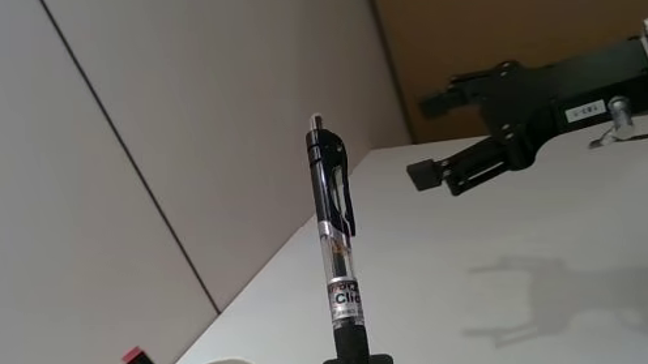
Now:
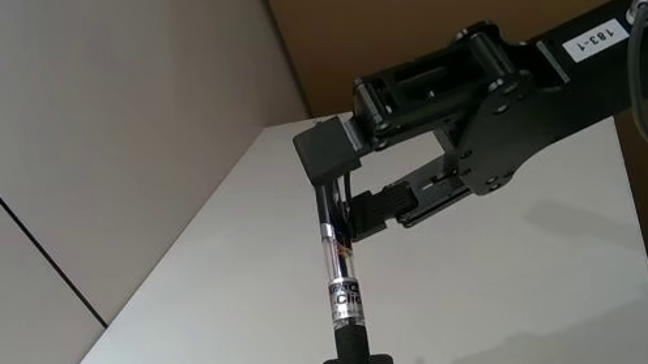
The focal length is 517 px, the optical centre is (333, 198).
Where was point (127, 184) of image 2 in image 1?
[248, 188]
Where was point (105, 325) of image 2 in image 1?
[218, 312]
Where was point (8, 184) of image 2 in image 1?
[156, 178]
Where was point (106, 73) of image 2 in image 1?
[240, 90]
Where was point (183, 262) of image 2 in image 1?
[290, 264]
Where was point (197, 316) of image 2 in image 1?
[301, 311]
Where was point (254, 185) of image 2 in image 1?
[358, 200]
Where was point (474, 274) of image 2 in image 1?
[570, 299]
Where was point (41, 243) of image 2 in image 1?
[175, 231]
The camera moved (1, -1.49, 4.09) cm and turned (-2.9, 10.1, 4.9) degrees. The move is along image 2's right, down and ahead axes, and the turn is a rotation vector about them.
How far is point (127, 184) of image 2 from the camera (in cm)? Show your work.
Same point in image 1: (248, 188)
Lens distortion: small
Corrected for the turn = (248, 188) rotated by (2.9, -10.1, -4.9) degrees = (149, 172)
Parallax in x = 149 − 127 = 22 px
Pixels from centre = 149 − 333 = -184 px
Depth = (focal length × move right − pixels from centre × move ahead) ÷ parallax = (517 × 1 − (-184) × 4.09) ÷ 22 = (517 − (-752.56)) ÷ 22 = 1269.56 ÷ 22 = 57.7 cm
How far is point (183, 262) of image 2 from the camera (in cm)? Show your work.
Same point in image 1: (290, 264)
Lens distortion: small
Corrected for the turn = (290, 264) rotated by (2.9, -10.1, -4.9) degrees = (201, 247)
Parallax in x = 201 − 183 = 18 px
Pixels from centre = 201 − 333 = -132 px
Depth = (focal length × move right − pixels from centre × move ahead) ÷ parallax = (517 × 1 − (-132) × 4.09) ÷ 18 = (517 − (-539.88)) ÷ 18 = 1056.88 ÷ 18 = 58.7 cm
